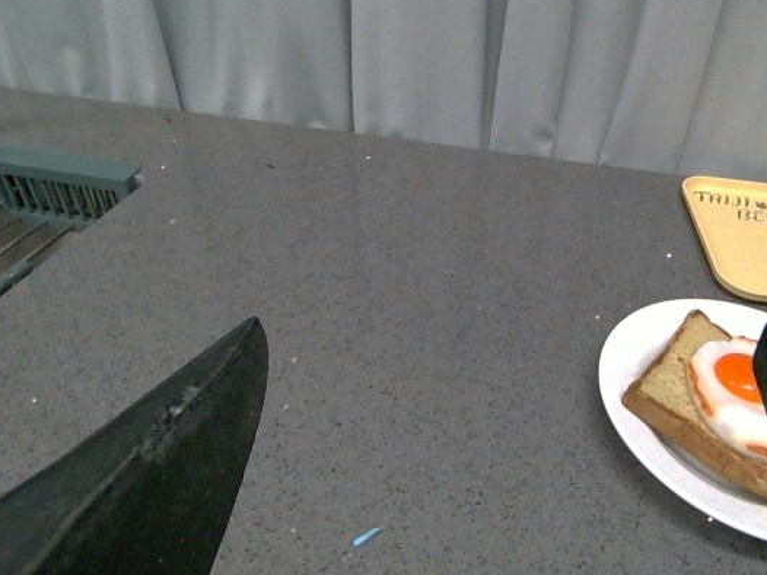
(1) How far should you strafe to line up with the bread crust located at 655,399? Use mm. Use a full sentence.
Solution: With respect to the gripper tips, the lateral displacement of the bread crust located at 655,399 is 123 mm to the right.
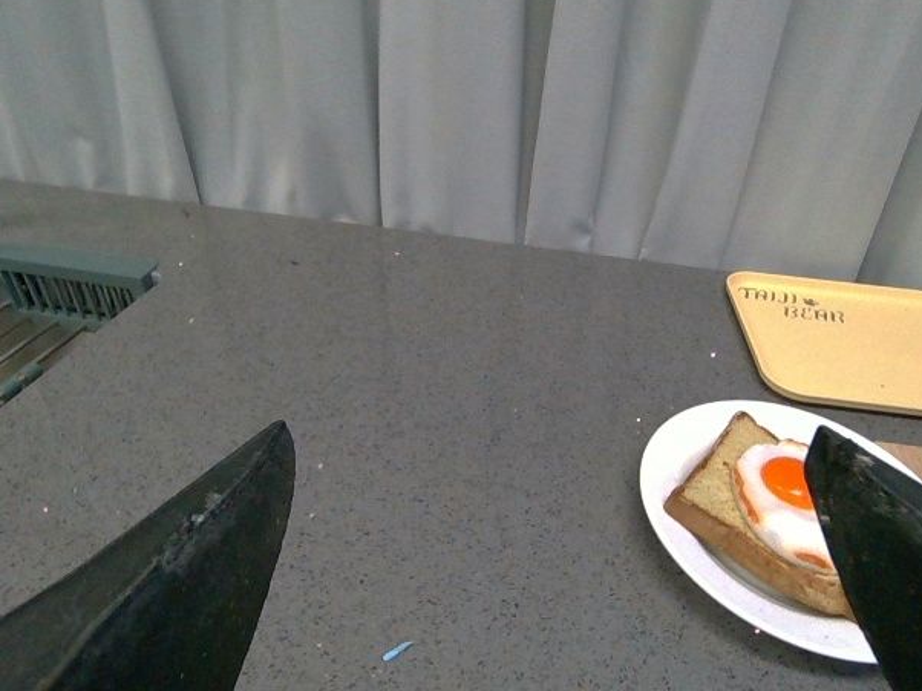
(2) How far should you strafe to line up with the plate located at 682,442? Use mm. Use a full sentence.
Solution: With respect to the gripper tips, the lateral displacement of the plate located at 682,442 is 131 mm to the right.
